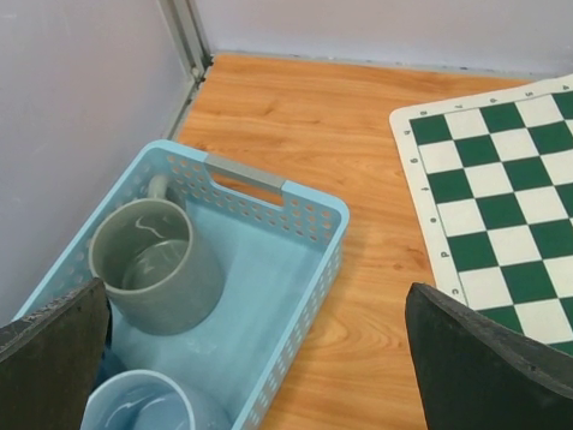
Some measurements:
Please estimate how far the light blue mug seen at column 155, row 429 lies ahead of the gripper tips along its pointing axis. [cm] 6.0
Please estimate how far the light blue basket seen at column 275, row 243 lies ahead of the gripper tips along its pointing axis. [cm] 22.9
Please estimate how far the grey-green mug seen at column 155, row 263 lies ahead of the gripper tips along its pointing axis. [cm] 20.2
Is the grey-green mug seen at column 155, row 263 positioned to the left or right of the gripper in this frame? left
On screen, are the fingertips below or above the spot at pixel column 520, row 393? above
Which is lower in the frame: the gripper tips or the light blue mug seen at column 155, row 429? the light blue mug seen at column 155, row 429
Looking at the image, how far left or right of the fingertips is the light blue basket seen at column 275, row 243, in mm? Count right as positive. +14
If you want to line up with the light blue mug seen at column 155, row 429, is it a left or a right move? left
